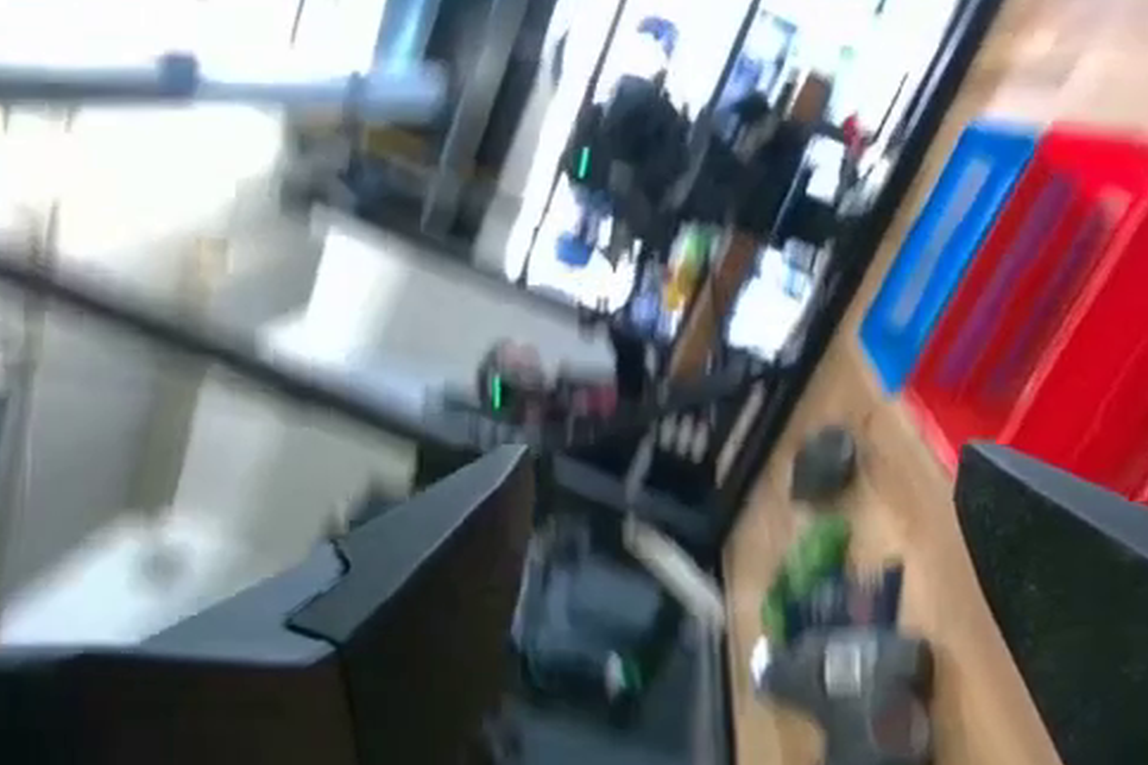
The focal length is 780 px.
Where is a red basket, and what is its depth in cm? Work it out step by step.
Position in the image: (1089, 176)
Edges: (926, 433), (1114, 139)
Size in the image = √((1114 − 926)² + (433 − 139)²) = 349 px
Actual size ≈ 15.5 cm
Depth = focal length × actual size ÷ size in the image = 780 × 15.5 ÷ 349 = 34.6 cm
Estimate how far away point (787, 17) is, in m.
2.553
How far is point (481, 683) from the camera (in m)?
0.088
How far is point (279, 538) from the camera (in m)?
3.603
